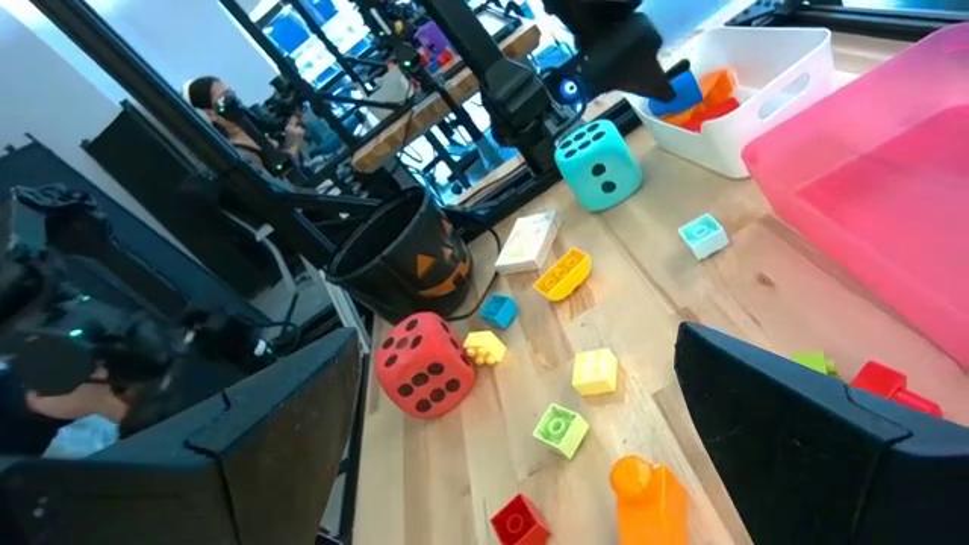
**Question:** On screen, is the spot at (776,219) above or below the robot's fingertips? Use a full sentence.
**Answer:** The spot at (776,219) appears above the robot's fingertips in the 2D image.

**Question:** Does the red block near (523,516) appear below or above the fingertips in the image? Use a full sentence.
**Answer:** The red block near (523,516) appears below the fingertips in the image.

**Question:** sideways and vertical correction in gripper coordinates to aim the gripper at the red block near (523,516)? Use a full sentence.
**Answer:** The sideways and vertical offset from the gripper's axis to the red block near (523,516) is 1.9 cm right and 24.3 cm down.

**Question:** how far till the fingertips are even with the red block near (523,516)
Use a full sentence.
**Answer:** Moving straight along its axis, the tool tip reaches the level of the red block near (523,516) after 17.9 cm.

